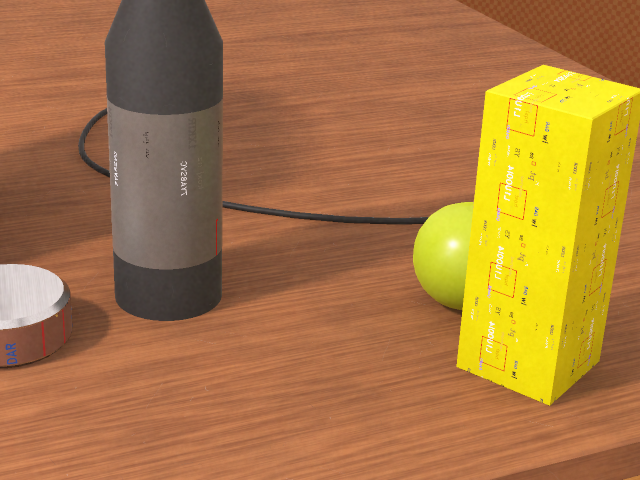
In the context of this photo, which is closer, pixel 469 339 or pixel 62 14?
pixel 469 339

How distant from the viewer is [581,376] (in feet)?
2.536

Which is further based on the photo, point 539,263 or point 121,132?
point 121,132

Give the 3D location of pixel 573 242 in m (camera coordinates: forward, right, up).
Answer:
(0.693, 0.147, -0.001)

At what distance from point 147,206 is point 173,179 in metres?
0.026

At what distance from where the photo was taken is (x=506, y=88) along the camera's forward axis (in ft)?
2.296

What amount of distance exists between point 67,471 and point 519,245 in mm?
294

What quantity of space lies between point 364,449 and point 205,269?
189 millimetres

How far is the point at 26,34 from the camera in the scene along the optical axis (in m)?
1.405

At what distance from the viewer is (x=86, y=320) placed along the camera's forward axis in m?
0.815

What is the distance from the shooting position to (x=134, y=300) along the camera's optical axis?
2.681 ft

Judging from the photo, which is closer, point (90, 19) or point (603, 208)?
point (603, 208)

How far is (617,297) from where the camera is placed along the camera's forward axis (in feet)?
2.872

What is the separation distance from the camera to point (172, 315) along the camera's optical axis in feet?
2.680

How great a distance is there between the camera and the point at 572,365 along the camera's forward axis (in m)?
0.753

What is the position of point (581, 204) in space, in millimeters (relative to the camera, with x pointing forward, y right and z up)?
(684, 150, 20)

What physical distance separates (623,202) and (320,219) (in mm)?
299
